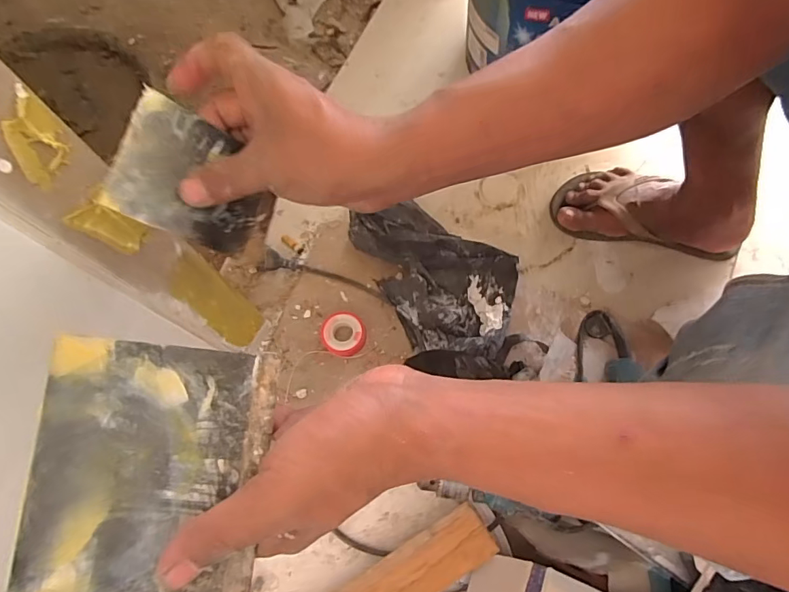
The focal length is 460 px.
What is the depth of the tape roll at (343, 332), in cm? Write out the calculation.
Edge pixels: (320, 334), (366, 334)
Physical span ≈ 5.9 cm
Span in the image = 366 - 320 = 46 px
Depth = focal length · physical span / span in the image = 460 · 5.9 / 46 = 59.0 cm
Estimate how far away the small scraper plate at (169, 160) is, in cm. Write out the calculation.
Edge pixels: (119, 141), (271, 216)
Physical span ≈ 10.4 cm
Span in the image = √((271 - 119)² + (216 - 141)²) = 169 px
Depth = focal length · physical span / span in the image = 460 · 10.4 / 169 = 28.3 cm
